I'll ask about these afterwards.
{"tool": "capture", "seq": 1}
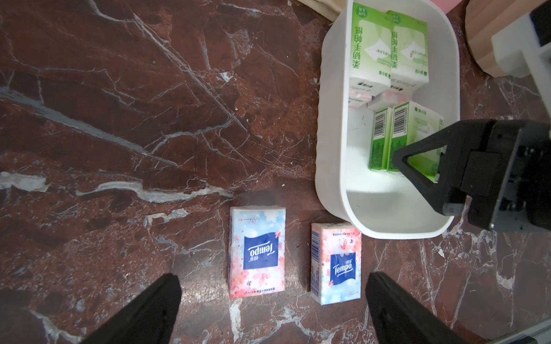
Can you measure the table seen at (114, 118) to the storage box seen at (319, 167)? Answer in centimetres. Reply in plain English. Around 19.6 cm.
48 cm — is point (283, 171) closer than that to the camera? yes
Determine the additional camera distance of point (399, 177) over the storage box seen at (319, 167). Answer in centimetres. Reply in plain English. Depth difference is 6.5 cm.
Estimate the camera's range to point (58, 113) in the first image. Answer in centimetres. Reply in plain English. 15.5 cm from the camera.
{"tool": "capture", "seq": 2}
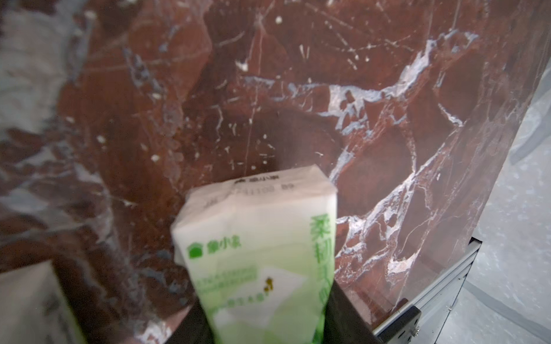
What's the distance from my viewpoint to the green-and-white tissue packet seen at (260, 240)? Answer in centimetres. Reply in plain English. The camera is 6.0 cm from the green-and-white tissue packet seen at (260, 240).
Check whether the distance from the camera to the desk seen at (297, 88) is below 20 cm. yes
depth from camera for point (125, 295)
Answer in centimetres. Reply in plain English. It's roughly 7.6 cm from the lens.
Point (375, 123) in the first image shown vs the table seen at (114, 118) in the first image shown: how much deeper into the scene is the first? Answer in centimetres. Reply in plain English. About 9.0 cm further away.
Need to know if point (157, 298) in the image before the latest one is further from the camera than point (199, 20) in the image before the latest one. no
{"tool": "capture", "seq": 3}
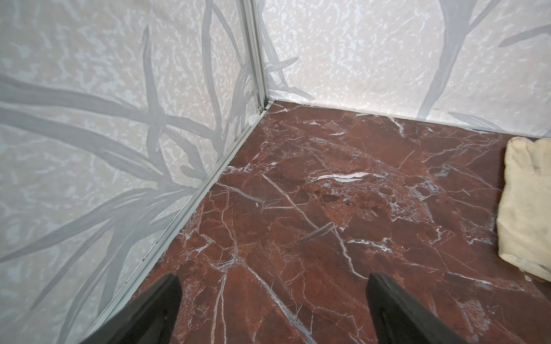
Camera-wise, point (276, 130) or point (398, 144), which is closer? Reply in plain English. Point (398, 144), it seems.
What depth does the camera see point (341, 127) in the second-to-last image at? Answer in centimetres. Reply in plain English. I'd say 10.6 cm.
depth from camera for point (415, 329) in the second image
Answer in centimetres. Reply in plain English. 28.6 cm, roughly.
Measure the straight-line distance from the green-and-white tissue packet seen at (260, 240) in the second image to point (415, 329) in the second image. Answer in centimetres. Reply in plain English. It comes to 36.1 cm.
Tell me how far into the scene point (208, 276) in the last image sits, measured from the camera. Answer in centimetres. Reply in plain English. The depth is 26.7 cm.
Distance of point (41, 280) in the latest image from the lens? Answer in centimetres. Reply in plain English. Roughly 22.7 cm from the viewpoint.
